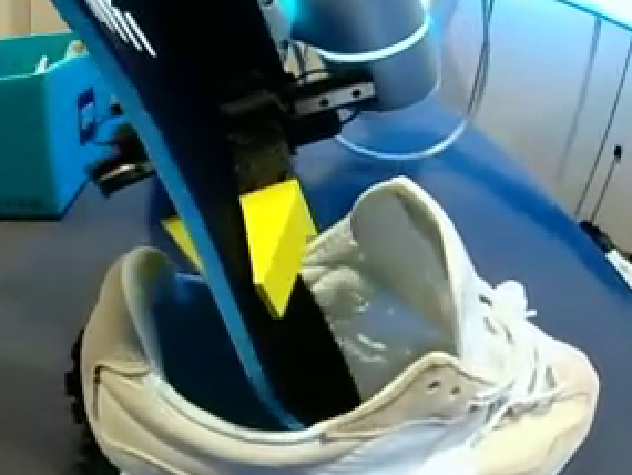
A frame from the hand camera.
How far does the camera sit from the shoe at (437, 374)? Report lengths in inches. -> around 5.8 inches
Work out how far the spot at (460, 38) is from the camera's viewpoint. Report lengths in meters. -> around 1.995 meters
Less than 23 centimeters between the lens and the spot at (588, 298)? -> no
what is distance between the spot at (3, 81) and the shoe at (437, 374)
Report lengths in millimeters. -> around 379 millimeters
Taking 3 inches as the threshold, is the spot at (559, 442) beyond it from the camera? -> yes
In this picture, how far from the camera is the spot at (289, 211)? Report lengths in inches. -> around 5.9 inches
